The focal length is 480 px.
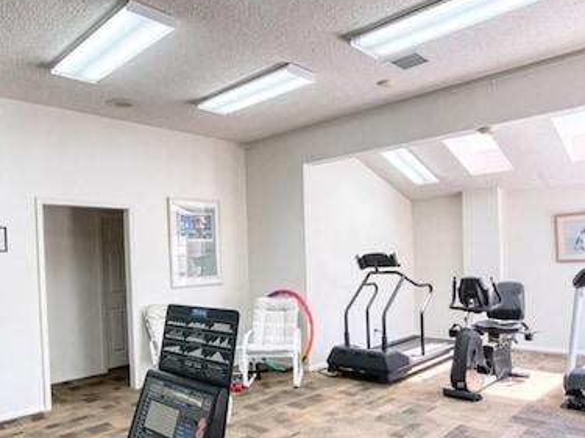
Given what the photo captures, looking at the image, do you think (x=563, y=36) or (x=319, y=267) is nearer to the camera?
(x=563, y=36)

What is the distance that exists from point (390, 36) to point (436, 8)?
421 mm

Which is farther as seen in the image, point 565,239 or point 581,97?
point 565,239

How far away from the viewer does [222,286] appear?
619 centimetres

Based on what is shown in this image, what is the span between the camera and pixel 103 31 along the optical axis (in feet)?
11.1

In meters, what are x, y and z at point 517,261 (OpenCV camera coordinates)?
(3.26, 0.63, 7.04)

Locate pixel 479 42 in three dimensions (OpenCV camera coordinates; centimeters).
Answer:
(139, -129, 374)

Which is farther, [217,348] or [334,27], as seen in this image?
[334,27]

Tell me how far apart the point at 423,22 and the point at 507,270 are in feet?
15.8

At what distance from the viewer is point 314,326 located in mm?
5817

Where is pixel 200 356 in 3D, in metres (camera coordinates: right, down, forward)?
(-0.26, 0.39, 1.34)

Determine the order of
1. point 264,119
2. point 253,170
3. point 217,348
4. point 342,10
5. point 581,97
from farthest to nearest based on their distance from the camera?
point 253,170, point 264,119, point 581,97, point 342,10, point 217,348

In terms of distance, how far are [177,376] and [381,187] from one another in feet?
21.2

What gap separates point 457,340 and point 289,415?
1912mm

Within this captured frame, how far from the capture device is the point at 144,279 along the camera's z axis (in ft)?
17.8

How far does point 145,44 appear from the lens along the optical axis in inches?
139

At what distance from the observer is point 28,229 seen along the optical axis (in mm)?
4618

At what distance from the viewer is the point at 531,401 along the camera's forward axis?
4.47 metres

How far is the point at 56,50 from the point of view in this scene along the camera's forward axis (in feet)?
12.0

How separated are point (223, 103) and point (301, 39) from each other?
57.7 inches

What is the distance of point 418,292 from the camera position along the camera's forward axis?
8286 millimetres

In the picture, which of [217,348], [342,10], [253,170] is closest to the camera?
[217,348]

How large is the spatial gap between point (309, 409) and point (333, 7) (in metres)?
3.35
